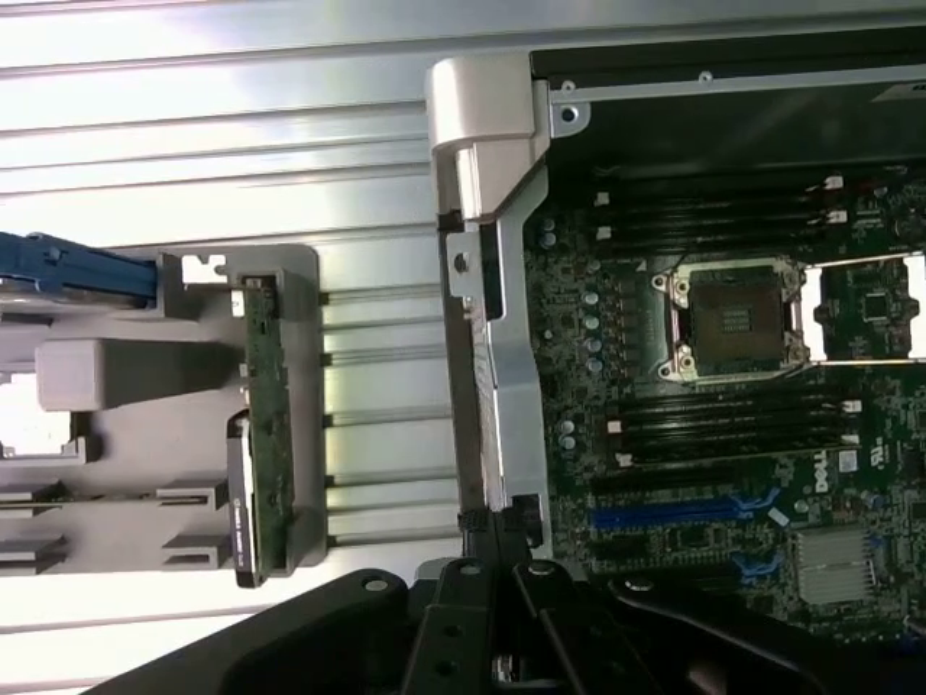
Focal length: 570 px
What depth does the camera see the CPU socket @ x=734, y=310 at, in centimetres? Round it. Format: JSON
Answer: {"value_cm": 35}
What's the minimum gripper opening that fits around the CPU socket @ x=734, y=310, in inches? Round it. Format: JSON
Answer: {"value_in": 3}
